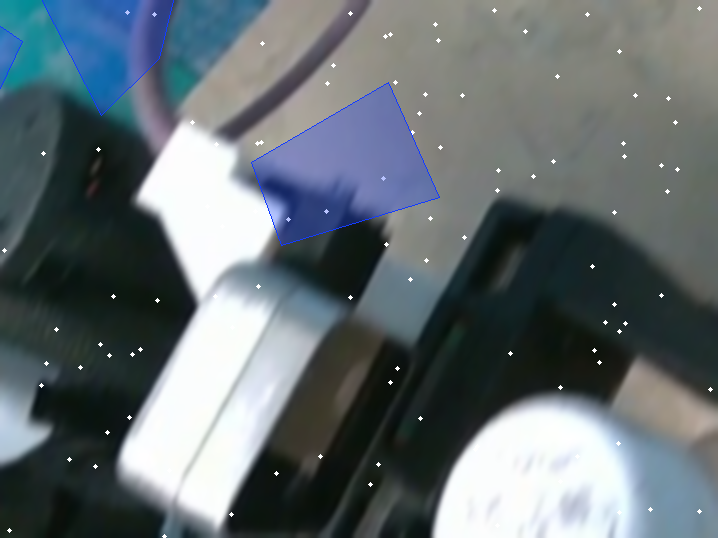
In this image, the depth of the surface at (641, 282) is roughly 200 mm.
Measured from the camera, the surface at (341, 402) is 183 mm away.
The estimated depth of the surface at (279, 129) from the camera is 629 mm.
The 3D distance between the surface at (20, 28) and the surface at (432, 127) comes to 308 mm.
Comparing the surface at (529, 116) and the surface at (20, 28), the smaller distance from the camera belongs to the surface at (529, 116).
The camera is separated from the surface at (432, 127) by 546 mm.
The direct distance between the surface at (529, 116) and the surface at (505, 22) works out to 66 mm.
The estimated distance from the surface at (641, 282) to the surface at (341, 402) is 64 mm.
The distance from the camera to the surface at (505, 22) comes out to 542 mm.
